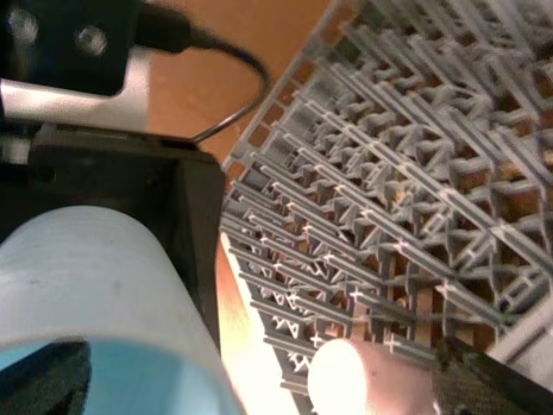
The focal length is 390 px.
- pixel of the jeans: no jeans in view
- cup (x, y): column 85, row 287
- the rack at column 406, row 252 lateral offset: right by 14.5 cm
